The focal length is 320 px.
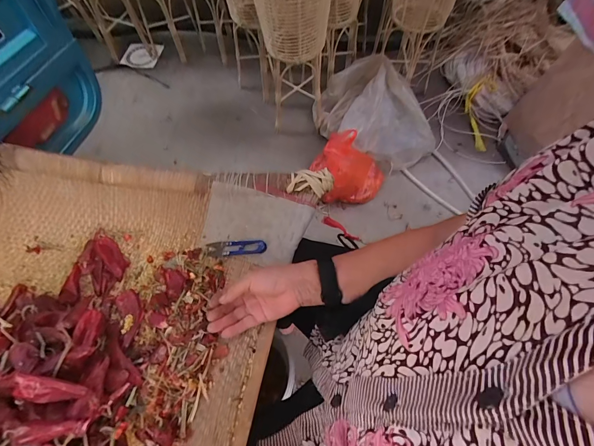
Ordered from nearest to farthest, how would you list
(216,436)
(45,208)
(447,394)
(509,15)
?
(447,394)
(216,436)
(45,208)
(509,15)

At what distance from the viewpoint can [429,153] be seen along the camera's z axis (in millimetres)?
1398

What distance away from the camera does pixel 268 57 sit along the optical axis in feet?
3.904

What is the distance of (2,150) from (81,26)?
4.796 feet

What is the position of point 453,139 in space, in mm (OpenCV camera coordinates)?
(702, -377, 1457)

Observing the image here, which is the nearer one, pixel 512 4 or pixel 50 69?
pixel 50 69

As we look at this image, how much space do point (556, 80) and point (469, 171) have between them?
0.419 meters

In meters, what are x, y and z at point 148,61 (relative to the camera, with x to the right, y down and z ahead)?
(-0.744, -0.809, 1.630)

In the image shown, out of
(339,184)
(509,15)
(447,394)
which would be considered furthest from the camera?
(509,15)

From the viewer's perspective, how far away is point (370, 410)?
274 mm

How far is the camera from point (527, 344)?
0.179 metres

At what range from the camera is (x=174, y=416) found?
1.420 feet

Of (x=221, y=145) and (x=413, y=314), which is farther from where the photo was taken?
(x=221, y=145)

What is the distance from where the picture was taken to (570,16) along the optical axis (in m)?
1.136

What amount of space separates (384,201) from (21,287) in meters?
1.058

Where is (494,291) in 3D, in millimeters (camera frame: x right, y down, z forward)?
(129, 45, 212)

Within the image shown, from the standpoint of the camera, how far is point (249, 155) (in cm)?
151.9

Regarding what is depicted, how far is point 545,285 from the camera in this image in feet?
0.617

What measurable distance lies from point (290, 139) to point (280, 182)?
931mm

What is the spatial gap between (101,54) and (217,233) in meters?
1.498

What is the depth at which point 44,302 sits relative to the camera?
1.805ft

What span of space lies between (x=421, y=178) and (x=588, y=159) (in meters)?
1.173
